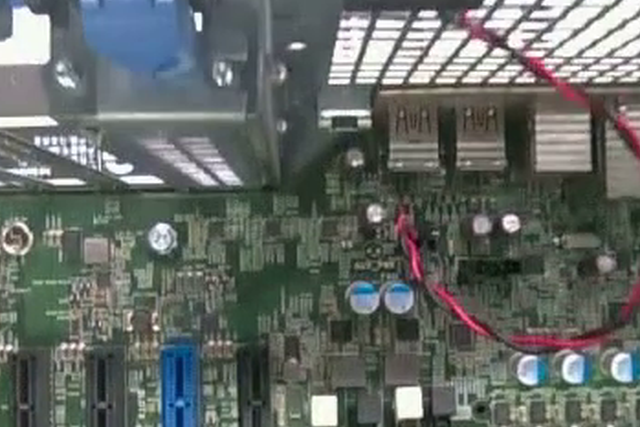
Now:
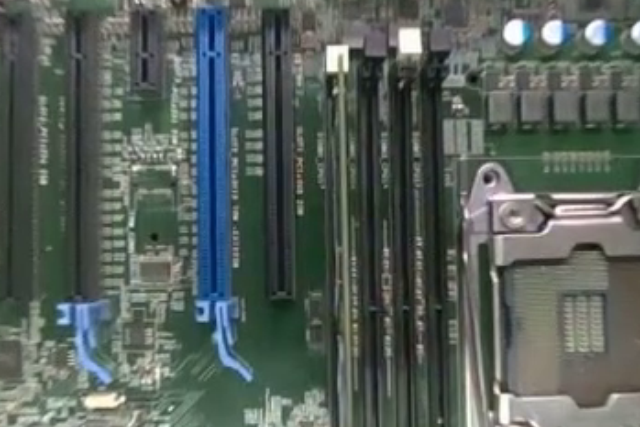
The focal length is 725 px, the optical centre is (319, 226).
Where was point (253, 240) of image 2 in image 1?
out of view
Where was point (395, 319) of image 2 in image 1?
out of view
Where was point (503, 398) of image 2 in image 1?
out of view
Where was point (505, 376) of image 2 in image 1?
out of view
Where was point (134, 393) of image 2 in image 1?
out of view
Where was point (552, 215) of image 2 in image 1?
out of view
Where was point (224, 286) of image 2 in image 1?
out of view
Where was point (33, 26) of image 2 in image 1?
out of view
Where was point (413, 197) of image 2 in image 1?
out of view
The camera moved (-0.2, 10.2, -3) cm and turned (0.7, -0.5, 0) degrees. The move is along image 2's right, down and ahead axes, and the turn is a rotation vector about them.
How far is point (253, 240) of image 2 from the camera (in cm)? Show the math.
In image 1: out of view, so can't triangulate
Depth: about 22.8 cm
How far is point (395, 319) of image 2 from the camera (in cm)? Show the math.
In image 1: out of view, so can't triangulate
Depth: about 22.6 cm
